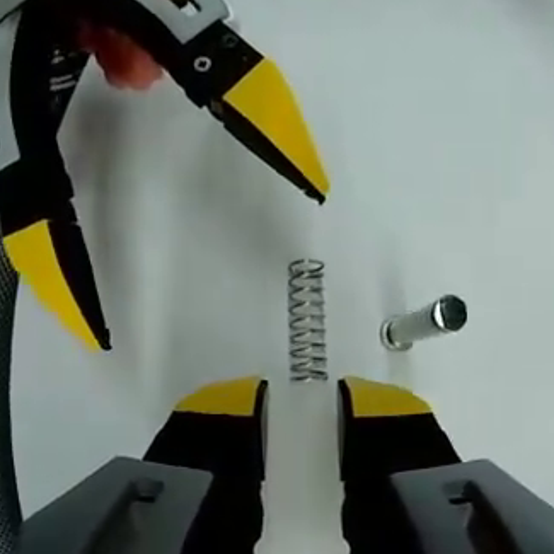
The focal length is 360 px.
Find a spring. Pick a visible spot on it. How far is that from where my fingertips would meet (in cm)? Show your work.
Where the fingertips would meet: pixel (299, 391), depth ≈ 12.5 cm
Spring: pixel (307, 317), depth ≈ 15.5 cm
Ahead = object depth − fingertip depth = 15.5 − 12.5 = 3.0 cm
Right of the fingertips ≈ 0.4 cm
Down from the fingertips ≈ -2.2 cm
Total distance = √(ahead² + right² + down²) = √(3.0² + 0.4² + (-2.2)²) = 3.7 cm
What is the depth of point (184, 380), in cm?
14.3
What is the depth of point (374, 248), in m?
0.17
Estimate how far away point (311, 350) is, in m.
0.15
